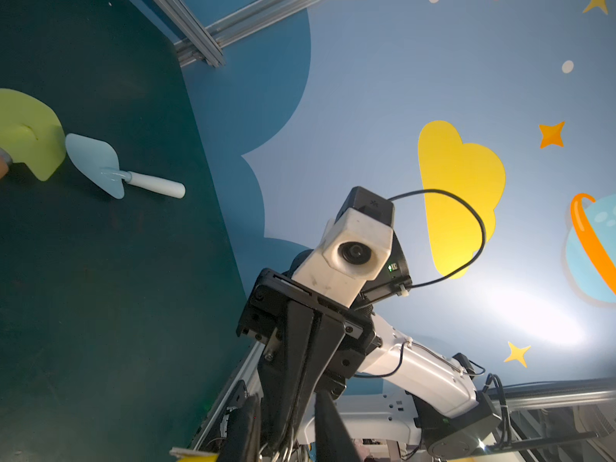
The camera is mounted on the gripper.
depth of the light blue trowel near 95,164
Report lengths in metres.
0.309 m or so.
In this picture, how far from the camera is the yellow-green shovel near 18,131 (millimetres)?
Roughly 232 mm.
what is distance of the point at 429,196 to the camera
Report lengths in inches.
26.1 in or so.
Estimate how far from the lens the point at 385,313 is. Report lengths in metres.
The camera is 0.706 m from the point at 385,313.
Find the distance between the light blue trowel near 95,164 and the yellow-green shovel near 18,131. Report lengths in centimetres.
~7.9 cm
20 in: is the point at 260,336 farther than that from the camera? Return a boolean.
False
